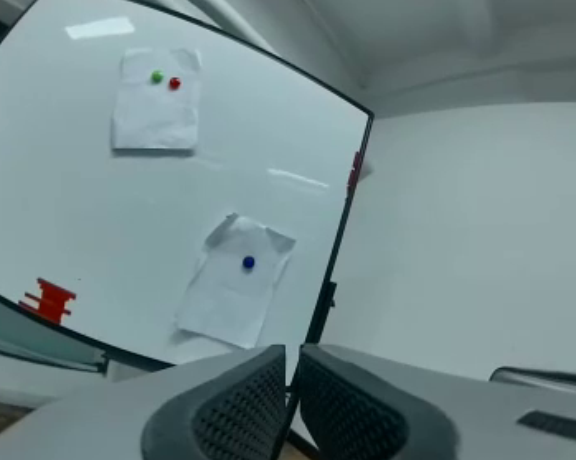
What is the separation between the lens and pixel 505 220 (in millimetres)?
1038

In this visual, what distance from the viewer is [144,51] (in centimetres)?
52.9

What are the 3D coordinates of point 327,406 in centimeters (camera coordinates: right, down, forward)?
(1.5, 6.8, 8.3)

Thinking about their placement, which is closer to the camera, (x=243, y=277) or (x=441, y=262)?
(x=243, y=277)

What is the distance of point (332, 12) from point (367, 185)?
64.90 inches

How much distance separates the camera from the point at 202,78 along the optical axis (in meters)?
0.585

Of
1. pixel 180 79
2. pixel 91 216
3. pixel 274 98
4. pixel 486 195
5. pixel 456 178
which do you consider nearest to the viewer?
pixel 91 216

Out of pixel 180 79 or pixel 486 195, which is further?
pixel 486 195

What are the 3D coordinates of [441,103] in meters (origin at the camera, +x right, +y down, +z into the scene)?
(1.176, -0.975, 1.596)

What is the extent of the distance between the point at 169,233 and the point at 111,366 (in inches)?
54.44

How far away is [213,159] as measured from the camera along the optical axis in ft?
1.930

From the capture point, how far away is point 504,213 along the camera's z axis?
3.464 feet

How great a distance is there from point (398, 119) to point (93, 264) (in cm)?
217.9

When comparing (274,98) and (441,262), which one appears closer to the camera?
(274,98)

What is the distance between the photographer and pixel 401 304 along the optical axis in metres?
1.292

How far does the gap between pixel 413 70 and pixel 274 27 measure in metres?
1.334

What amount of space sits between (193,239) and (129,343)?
0.942 ft

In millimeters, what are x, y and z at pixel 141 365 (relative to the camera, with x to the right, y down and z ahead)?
(-343, 317, 496)

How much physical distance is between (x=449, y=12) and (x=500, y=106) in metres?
0.932

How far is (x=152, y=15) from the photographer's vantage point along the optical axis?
53.4 centimetres

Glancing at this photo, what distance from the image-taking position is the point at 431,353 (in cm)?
107.6

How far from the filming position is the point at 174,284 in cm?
53.9

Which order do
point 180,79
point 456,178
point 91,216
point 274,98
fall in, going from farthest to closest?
1. point 456,178
2. point 274,98
3. point 180,79
4. point 91,216
